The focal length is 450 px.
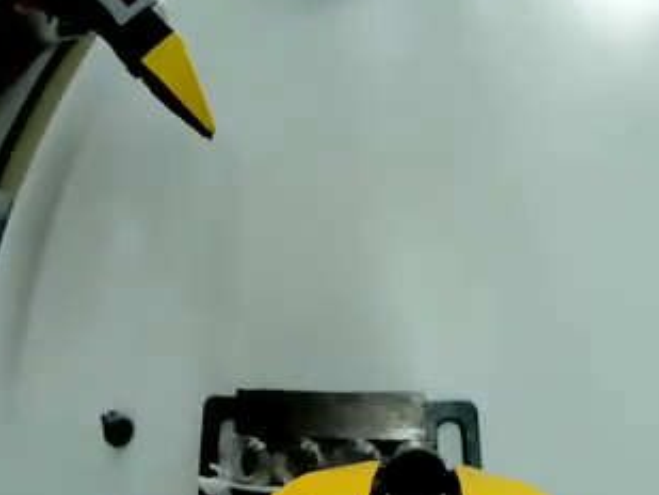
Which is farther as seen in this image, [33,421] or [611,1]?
[611,1]

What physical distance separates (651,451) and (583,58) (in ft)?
1.098

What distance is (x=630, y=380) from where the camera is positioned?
0.204 metres

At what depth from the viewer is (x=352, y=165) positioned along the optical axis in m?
0.292

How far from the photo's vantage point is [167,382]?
0.231 meters

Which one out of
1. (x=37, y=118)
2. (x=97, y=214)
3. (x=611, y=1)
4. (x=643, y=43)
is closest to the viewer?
(x=97, y=214)

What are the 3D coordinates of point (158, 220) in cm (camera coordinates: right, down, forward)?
(-11.3, -1.7, 28.4)

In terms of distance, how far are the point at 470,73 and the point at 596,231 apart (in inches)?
6.45

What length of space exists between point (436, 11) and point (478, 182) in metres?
0.210

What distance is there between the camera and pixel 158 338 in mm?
244

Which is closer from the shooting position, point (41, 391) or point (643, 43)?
point (41, 391)

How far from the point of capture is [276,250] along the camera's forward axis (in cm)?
26.5

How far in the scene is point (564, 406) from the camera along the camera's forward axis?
0.669 ft

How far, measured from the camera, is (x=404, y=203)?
0.274m

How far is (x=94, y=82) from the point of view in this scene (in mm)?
373

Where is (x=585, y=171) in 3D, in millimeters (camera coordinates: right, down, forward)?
(177, -54, 277)

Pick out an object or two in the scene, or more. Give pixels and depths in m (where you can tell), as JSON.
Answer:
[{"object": "white table", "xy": [515, 180], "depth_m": 0.277}, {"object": "clear glass vials", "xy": [256, 455]}, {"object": "small dark rubber stopper", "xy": [412, 478], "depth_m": 0.114}, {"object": "black metal vise", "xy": [333, 414], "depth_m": 0.174}]

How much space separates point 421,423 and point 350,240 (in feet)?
0.404
